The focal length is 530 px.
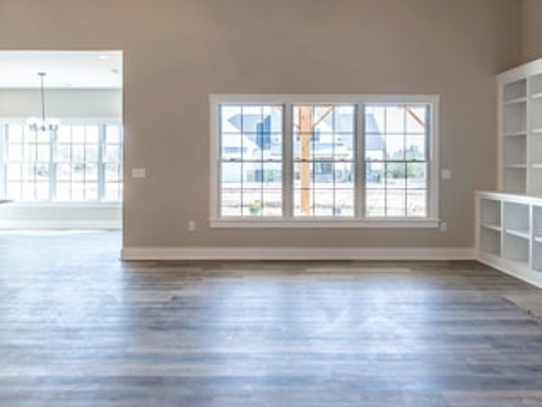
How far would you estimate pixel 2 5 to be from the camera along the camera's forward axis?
6.62m

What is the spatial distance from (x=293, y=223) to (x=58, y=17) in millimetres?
4036

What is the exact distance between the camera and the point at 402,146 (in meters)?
7.01

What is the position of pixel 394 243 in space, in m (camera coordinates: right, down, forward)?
(1.61, 0.51, 6.99)

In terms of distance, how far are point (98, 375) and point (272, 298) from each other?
205 cm

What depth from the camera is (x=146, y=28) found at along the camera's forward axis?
6.71 metres

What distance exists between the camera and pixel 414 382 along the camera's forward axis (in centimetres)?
318

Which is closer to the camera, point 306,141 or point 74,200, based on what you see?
point 306,141

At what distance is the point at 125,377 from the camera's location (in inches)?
128

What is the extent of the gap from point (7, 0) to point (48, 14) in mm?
545

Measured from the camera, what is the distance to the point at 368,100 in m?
6.86

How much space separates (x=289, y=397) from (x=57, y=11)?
585cm

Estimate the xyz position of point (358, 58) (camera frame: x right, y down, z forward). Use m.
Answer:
(1.14, -1.90, 6.79)

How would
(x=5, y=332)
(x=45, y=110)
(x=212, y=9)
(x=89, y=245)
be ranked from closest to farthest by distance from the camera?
1. (x=5, y=332)
2. (x=212, y=9)
3. (x=89, y=245)
4. (x=45, y=110)

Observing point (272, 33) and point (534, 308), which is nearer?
point (534, 308)

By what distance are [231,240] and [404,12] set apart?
3.72 metres

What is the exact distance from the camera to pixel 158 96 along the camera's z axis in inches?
268

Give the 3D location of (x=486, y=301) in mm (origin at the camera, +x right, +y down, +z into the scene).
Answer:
(1960, 880, 4898)

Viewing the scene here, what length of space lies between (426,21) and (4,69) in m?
6.31

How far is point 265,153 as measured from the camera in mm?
7028

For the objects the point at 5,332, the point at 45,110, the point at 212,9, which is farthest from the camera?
the point at 45,110

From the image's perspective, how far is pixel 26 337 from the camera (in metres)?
3.95
